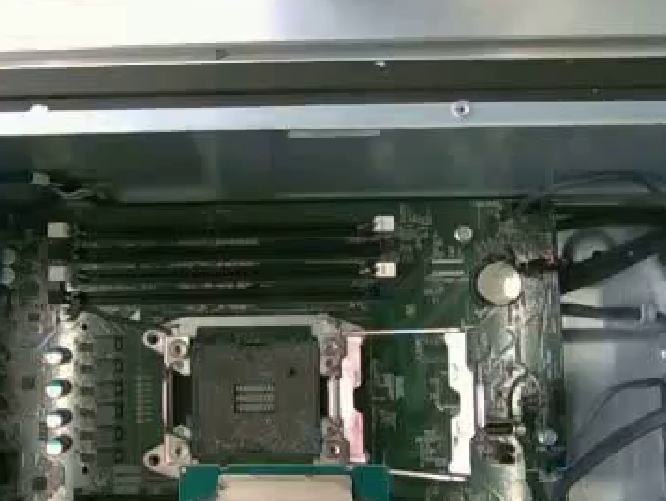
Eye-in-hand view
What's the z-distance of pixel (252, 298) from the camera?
34.2 cm
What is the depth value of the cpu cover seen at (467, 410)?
34.6 cm
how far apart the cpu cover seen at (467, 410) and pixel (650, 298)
11.1 cm
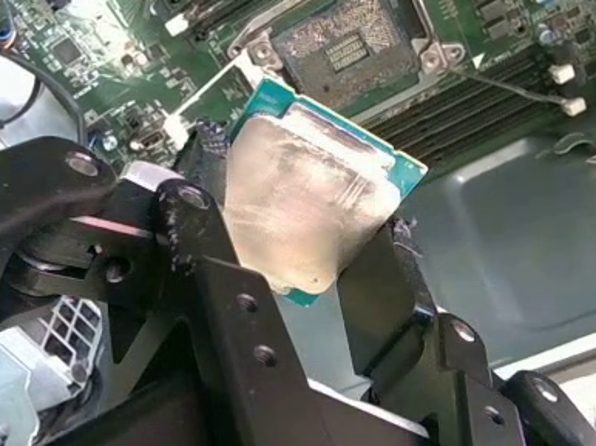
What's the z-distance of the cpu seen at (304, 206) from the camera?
14.6 cm
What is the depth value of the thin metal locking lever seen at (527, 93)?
32.2 cm
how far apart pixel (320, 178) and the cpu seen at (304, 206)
0.8 cm
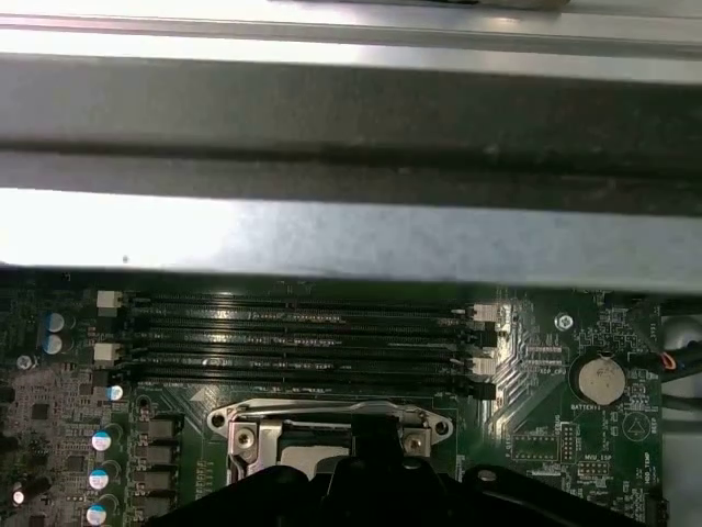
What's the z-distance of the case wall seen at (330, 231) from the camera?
3.8 cm
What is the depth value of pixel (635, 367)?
18.6 cm
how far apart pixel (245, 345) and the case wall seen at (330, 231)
15.4 cm
